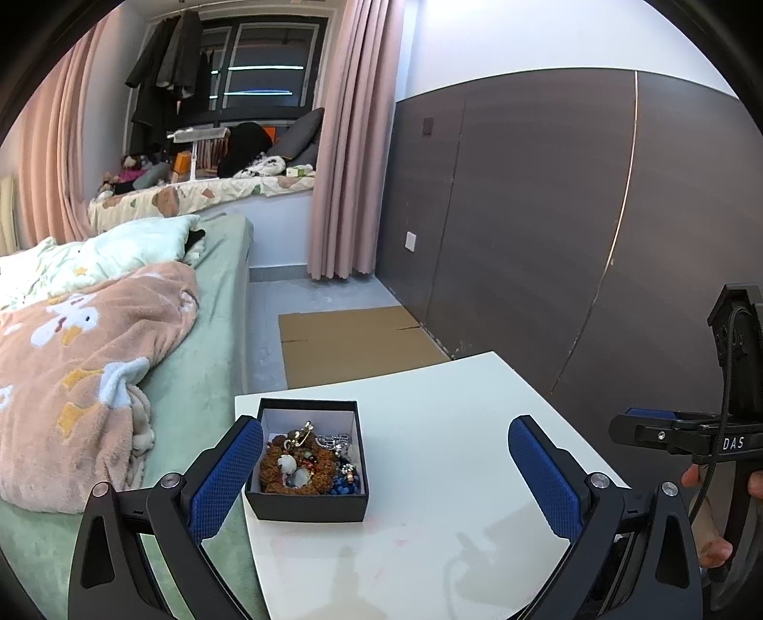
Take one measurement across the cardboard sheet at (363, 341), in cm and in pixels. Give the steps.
Real size ~ 65.6 cm
Edges: (283, 352), (426, 333)
Size in pixels = sqrt((426 - 283)**2 + (352 - 333)**2) = 144 px
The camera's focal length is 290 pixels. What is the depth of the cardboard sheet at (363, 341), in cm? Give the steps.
Distance = focal length * real size / size in pixels = 290 * 65.6 / 144 = 132.1 cm
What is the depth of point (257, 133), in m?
1.556
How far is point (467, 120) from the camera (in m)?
0.909
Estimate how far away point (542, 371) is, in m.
0.787
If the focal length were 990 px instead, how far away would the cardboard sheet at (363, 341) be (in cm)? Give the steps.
Distance = focal length * real size / size in pixels = 990 * 65.6 / 144 = 451.0 cm
